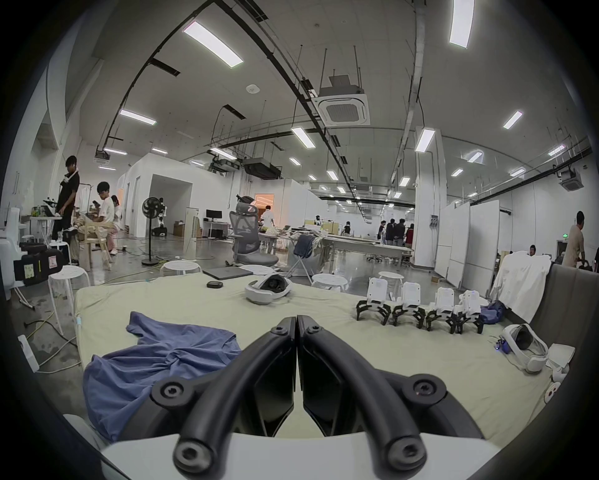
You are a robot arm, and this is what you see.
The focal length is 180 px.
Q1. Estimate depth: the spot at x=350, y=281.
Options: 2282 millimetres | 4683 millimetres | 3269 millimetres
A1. 3269 millimetres

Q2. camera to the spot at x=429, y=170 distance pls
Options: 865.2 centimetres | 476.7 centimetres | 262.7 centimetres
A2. 476.7 centimetres

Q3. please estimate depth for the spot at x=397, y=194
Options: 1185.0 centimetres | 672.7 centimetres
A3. 672.7 centimetres

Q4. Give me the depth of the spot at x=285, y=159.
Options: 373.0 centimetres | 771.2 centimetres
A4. 771.2 centimetres

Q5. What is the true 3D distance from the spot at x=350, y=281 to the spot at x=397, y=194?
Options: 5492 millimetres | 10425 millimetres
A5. 5492 millimetres

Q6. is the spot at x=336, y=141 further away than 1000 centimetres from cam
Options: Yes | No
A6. No

